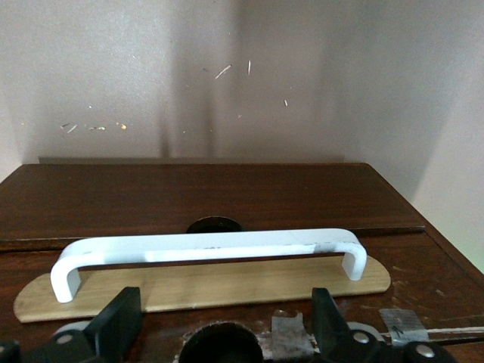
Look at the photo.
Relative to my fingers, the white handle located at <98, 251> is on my left.
